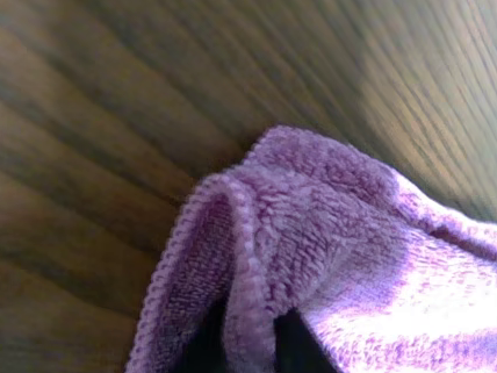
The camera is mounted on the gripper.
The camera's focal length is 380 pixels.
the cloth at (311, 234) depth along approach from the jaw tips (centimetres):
1.0
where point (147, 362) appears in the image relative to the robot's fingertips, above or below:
below
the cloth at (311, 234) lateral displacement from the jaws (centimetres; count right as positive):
1.7
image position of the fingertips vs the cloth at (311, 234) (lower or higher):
lower
